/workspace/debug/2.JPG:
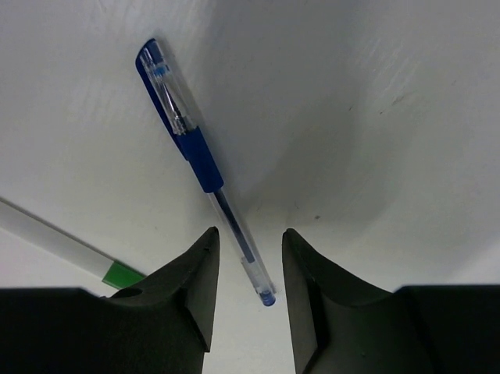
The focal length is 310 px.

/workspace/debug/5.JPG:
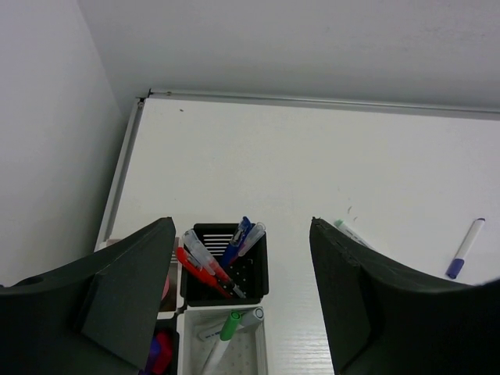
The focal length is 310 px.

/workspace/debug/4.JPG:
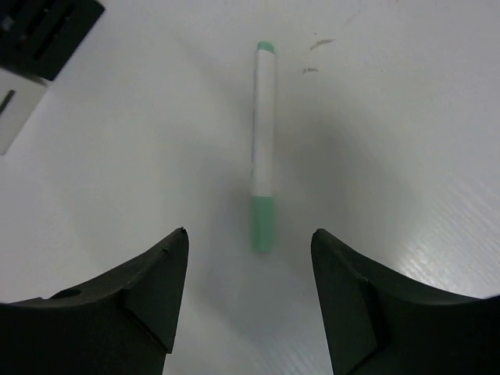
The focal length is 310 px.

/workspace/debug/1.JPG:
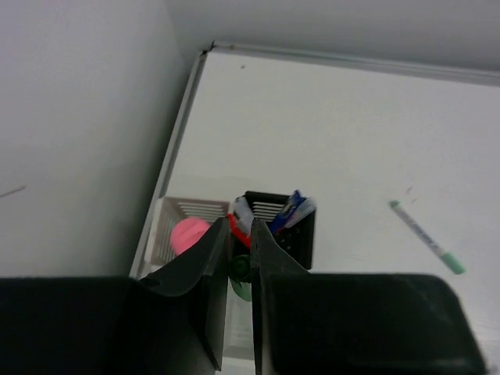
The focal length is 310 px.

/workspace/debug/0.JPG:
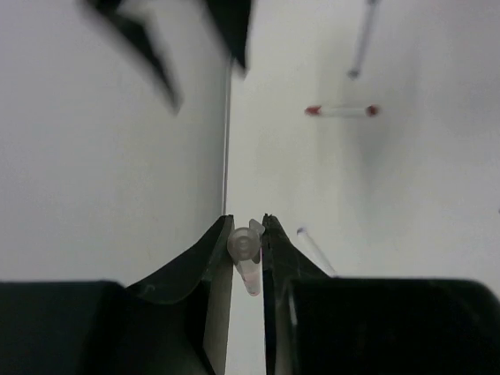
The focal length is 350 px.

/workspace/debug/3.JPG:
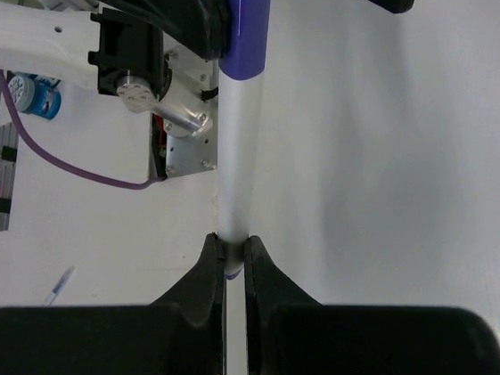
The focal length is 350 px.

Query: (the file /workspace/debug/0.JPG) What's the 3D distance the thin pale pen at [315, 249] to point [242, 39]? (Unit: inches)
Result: about 12.3 inches
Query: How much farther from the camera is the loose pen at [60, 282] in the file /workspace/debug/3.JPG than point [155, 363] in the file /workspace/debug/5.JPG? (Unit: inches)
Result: 11.7 inches
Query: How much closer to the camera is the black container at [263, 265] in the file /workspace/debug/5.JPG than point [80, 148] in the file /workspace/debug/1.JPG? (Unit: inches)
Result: 2.8 inches
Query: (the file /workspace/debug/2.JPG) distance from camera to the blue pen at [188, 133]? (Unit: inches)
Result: about 5.0 inches
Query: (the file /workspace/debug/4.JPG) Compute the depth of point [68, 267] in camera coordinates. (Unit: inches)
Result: about 9.1 inches
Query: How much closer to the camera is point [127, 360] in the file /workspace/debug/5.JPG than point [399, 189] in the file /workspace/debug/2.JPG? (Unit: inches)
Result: 1.6 inches
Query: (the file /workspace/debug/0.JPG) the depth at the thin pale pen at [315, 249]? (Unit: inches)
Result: about 19.2 inches
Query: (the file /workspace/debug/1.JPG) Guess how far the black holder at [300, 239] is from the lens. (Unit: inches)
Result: about 13.8 inches
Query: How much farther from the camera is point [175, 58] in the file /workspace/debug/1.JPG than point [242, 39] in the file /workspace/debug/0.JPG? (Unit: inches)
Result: 14.0 inches
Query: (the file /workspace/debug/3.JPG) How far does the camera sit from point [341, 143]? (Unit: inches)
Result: about 15.0 inches
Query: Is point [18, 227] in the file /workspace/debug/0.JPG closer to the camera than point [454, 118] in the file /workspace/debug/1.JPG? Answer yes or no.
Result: no
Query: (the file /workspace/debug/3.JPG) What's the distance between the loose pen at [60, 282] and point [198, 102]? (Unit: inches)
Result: about 15.1 inches
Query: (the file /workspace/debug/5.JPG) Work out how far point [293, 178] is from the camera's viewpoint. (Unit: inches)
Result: about 19.6 inches
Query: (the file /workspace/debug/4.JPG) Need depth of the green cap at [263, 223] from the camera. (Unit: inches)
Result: about 7.0 inches
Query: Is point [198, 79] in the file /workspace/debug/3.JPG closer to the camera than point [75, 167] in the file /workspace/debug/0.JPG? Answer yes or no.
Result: yes
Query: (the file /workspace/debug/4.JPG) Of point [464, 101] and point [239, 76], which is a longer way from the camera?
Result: point [239, 76]
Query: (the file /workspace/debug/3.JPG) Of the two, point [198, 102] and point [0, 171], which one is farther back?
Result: point [0, 171]
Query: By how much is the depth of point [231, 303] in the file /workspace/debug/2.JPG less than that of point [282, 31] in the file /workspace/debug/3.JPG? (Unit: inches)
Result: 10.1 inches
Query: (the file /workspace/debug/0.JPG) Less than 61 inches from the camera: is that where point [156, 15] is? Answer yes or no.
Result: yes
